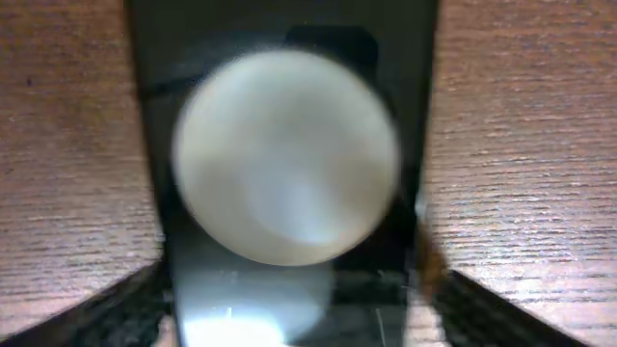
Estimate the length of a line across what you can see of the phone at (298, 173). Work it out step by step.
Physical span ~ 7.6 cm
Edge pixels: (150, 173), (419, 173)
Span in pixels = 419 - 150 = 269 px
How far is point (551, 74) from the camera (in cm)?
8.2
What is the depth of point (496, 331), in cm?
7.1
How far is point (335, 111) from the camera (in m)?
0.083
